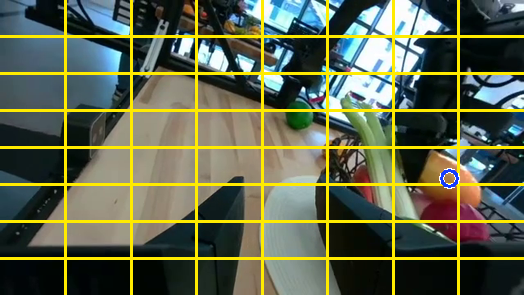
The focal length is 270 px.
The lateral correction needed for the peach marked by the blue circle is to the right.
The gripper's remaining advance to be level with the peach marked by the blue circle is 22.6 centimetres.
